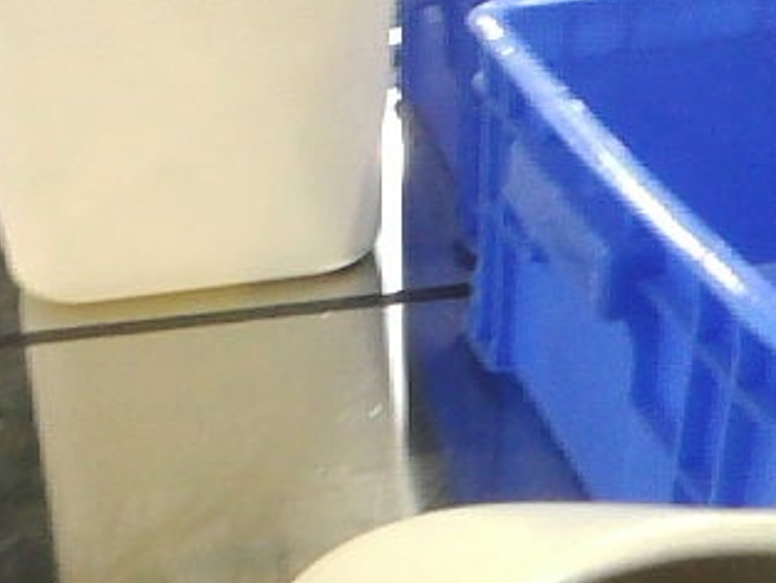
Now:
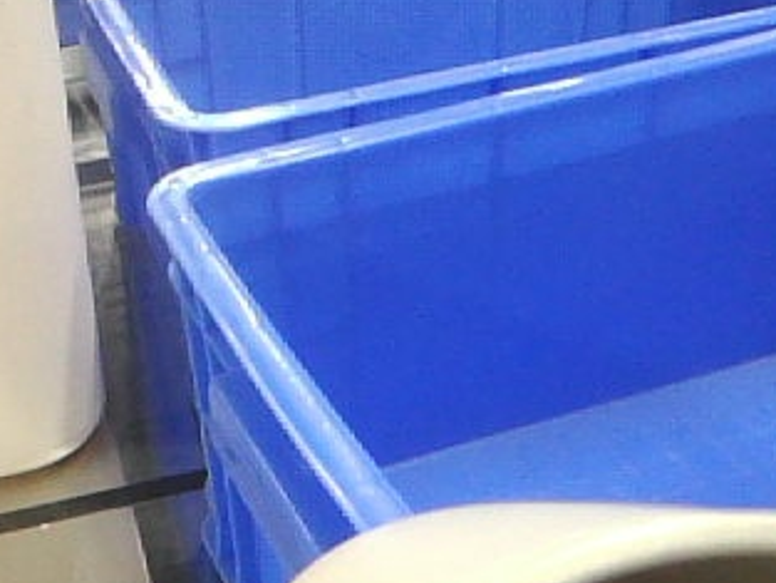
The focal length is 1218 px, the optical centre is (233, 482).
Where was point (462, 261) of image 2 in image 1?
[720, 104]
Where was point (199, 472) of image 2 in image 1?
[455, 284]
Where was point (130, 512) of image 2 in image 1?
[394, 311]
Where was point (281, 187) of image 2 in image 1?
[577, 20]
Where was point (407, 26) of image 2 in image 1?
out of view
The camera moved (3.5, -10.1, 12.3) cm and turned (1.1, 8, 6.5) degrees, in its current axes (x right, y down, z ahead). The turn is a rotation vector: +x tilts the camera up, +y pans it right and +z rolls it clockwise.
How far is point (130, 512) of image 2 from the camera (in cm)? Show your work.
Same point in image 1: (394, 311)
Lens distortion: small
With the camera's turn undone = (394, 311) rotated by (-1.1, -8, -6.5) degrees = (204, 329)
Shift in y = 329 - 512 = -183 px
Pixels from centre = 329 - 482 = -153 px
Depth = (focal length · move down - pixels from centre · move ahead) / shift = (1218 · (-10.1) - (-153) · 12.3) / (-183) = (-12301.8 - (-1881.9)) / (-183) = -10419.9 / (-183) = 56.9 cm
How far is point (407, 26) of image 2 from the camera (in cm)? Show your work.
Same point in image 1: out of view, so can't triangulate
Depth by eye ≈ 79.7 cm
